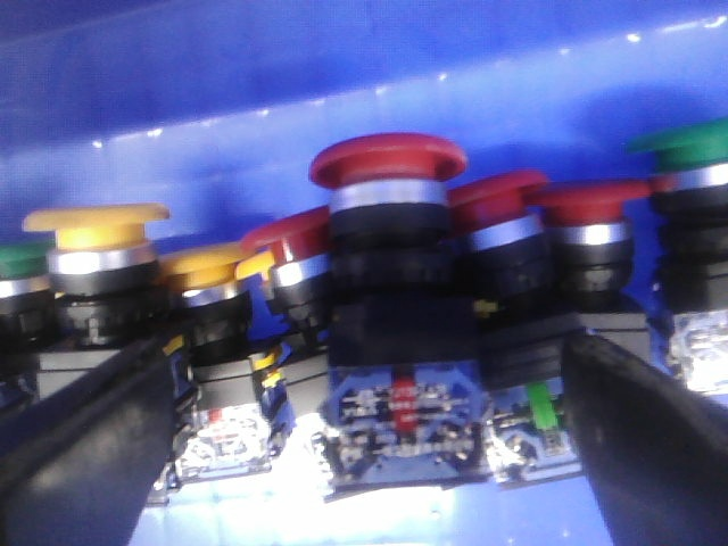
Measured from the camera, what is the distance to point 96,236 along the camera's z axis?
0.509 feet

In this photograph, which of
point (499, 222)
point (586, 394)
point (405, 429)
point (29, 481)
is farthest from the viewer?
point (499, 222)

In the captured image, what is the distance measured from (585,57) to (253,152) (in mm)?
120

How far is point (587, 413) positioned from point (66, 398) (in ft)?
0.265

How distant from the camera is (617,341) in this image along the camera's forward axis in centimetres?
16.2

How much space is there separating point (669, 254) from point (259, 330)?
0.137 metres

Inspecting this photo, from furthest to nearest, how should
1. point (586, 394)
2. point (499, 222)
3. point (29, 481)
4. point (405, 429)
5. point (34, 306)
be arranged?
point (34, 306)
point (499, 222)
point (405, 429)
point (586, 394)
point (29, 481)

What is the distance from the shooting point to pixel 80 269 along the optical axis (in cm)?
15.5

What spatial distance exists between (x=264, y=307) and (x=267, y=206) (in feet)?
0.124

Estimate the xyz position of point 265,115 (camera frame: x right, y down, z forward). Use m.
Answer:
(-0.037, -0.049, 0.206)

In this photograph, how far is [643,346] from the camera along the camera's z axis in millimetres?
162

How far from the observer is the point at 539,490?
0.198 m

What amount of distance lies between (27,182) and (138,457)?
0.178m

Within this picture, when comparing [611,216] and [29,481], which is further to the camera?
[611,216]

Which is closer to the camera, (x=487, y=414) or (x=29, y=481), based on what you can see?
(x=29, y=481)

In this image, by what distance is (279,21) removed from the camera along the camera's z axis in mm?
203

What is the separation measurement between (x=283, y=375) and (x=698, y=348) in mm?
119

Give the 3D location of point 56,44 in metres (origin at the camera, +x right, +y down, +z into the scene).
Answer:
(-0.119, -0.078, 0.217)

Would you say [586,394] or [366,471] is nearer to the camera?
[586,394]

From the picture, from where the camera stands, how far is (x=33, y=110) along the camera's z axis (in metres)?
0.221

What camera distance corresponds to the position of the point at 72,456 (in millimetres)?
71

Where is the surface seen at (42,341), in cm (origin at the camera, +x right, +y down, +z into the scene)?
(-11.2, 3.3, 19.5)

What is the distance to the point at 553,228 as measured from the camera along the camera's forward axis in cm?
16.5
